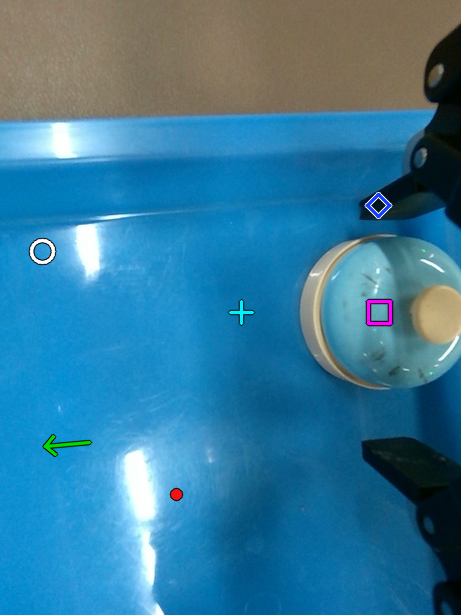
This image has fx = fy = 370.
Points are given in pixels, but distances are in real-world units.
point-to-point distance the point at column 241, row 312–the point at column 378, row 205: 6.5 cm.
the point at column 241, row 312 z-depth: 15.3 cm.
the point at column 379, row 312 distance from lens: 12.9 cm.
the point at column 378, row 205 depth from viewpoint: 13.1 cm.
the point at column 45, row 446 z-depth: 13.9 cm.
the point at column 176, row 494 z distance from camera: 14.9 cm.
